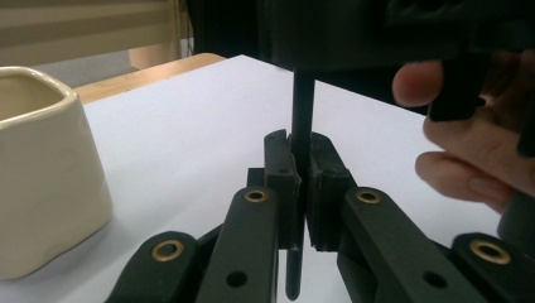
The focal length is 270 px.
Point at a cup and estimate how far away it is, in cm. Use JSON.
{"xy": [43, 176], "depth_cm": 15.5}
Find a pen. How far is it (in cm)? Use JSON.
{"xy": [302, 119], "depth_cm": 8.7}
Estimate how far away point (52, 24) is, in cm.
121.1
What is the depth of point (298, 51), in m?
0.062
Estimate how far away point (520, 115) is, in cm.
11.7
